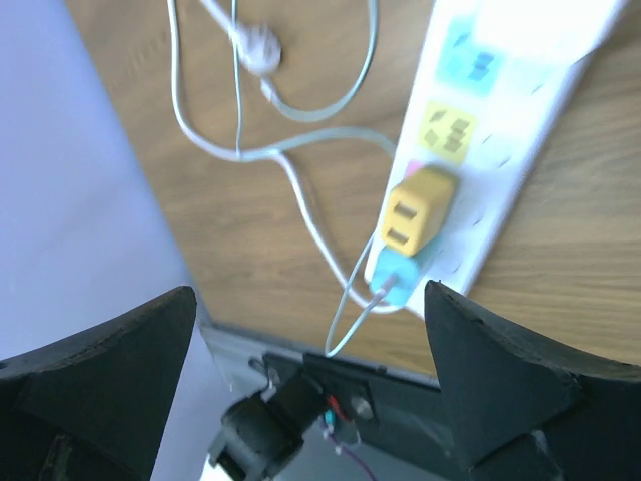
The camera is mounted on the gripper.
For the long white power strip seen at (502, 65) and the yellow plug seen at (419, 200), the object farther from the fingertips of the gripper is the long white power strip.
the location of the yellow plug seen at (419, 200) relative to the teal plug seen at (408, 270), in camera left/right, up/down, forward/back: 0.000 m right, 0.038 m up and 0.025 m back
